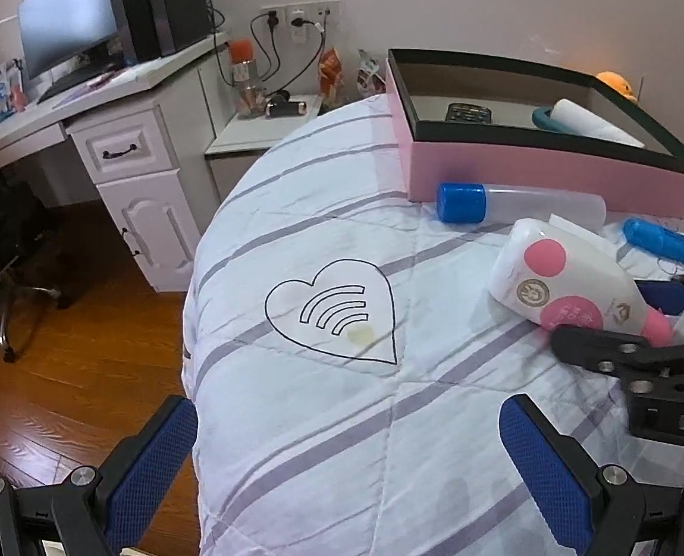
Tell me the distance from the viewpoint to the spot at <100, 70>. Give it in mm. Maybe 830 mm.
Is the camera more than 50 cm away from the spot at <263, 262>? no
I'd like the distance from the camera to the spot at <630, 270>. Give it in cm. About 19.0 cm.
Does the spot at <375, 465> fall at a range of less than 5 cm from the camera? no
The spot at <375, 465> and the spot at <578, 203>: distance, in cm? Close to 21.6 cm.
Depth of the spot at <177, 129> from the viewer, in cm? About 78.9 cm from the camera.
